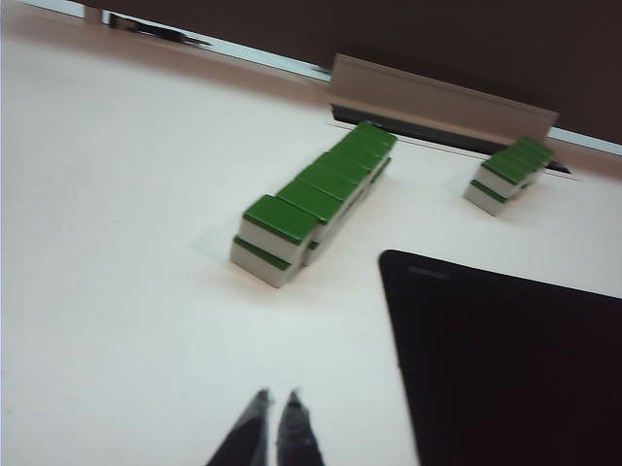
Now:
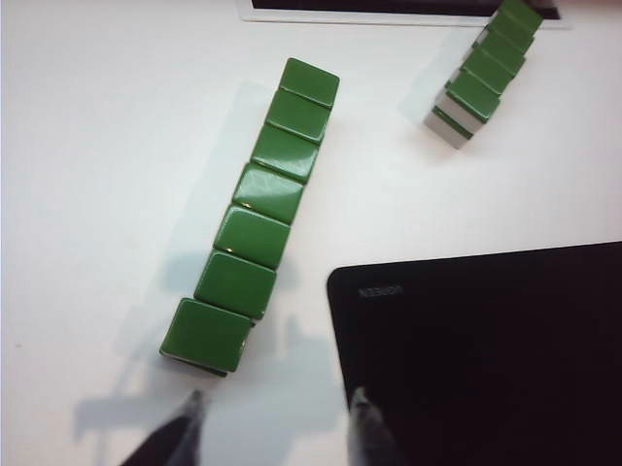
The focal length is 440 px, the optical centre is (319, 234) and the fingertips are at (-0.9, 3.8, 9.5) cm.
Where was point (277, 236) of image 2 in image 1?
[346, 186]
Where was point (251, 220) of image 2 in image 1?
[326, 173]
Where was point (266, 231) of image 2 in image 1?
[338, 181]
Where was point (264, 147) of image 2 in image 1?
[340, 148]
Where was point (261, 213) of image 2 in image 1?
[335, 172]
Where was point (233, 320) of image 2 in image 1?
[305, 215]
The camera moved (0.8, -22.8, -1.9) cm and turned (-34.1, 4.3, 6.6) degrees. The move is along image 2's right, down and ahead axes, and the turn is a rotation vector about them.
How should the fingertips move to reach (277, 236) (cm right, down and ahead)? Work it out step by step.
Same point in image 1: (346, 186)
Lens distortion: small
Without the rotation = (346, 186) rotated by (34.1, -4.3, -6.6) degrees = (289, -140)
Shift in y = -140 - 236 = -376 px
Pixels from centre = -140 - 234 = -374 px
Depth = (focal length * move down - pixels from centre * move ahead) / shift = (440 * (-22.8) - (-374) * (-1.9)) / (-376) = (-10032 - 710.6) / (-376) = -10742.6 / (-376) = 28.6 cm
Right of the camera = (x - centre x) * depth / focal length = (277 - 319) * 28.6 / 440 = -2.7 cm
Down from the camera = (y - centre y) * depth / focal length = (236 - 234) * 28.6 / 440 = 0.1 cm
Offset = (right, down, depth) - fingertips = (-2.7, 0.1, 28.6) - (-0.9, 3.8, 9.5) = (-1.8, -3.7, 19.1) cm
If I closed now, would that point be between the fingertips? no
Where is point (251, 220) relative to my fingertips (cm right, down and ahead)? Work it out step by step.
Same point in image 1: (326, 173)
Lens distortion: small
Without the rotation = (326, 173) rotated by (34.1, -4.3, -6.6) degrees = (260, -160)
Shift in y = -160 - 220 = -380 px
Pixels from centre = -160 - 234 = -394 px
Depth = (focal length * move down - pixels from centre * move ahead) / shift = (440 * (-22.8) - (-394) * (-1.9)) / (-380) = (-10032 - 748.6) / (-380) = -10780.6 / (-380) = 28.4 cm
Right of the camera = (x - centre x) * depth / focal length = (251 - 319) * 28.4 / 440 = -4.4 cm
Down from the camera = (y - centre y) * depth / focal length = (220 - 234) * 28.4 / 440 = -0.9 cm
Offset = (right, down, depth) - fingertips = (-4.4, -0.9, 28.4) - (-0.9, 3.8, 9.5) = (-3.5, -4.7, 18.9) cm
If I closed now, would that point be between the fingertips? no
